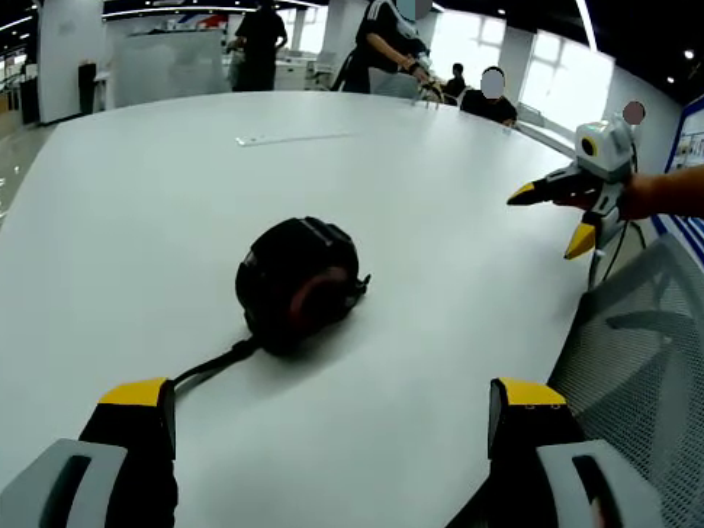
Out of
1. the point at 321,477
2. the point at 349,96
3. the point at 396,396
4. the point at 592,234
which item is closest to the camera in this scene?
the point at 321,477

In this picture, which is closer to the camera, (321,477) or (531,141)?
(321,477)

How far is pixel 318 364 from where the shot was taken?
21.2cm

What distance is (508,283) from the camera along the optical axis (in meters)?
0.33

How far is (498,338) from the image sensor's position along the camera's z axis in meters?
0.26

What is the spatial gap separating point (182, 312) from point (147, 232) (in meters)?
0.13

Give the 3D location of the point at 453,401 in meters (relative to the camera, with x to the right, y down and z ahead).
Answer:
(0.075, 0.102, 0.204)

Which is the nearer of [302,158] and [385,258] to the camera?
[385,258]

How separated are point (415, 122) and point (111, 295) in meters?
1.04

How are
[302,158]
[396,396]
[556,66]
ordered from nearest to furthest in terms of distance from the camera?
[396,396]
[302,158]
[556,66]

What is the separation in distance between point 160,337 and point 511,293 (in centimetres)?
34.7

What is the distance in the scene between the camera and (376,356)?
0.743ft

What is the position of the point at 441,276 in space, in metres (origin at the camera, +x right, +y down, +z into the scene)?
(0.096, 0.014, 0.320)

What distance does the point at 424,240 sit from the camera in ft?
1.21

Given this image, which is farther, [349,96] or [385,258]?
[349,96]

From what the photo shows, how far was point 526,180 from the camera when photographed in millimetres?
712

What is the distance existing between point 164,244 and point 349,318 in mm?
201

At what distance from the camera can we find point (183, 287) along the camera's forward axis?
238 millimetres

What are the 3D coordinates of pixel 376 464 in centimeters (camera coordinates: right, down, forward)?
(1.6, 12.3, 16.0)

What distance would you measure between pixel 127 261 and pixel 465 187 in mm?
552

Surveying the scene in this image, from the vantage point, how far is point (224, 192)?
14.75 inches

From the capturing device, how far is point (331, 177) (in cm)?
46.8

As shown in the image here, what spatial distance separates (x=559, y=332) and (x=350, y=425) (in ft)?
0.81
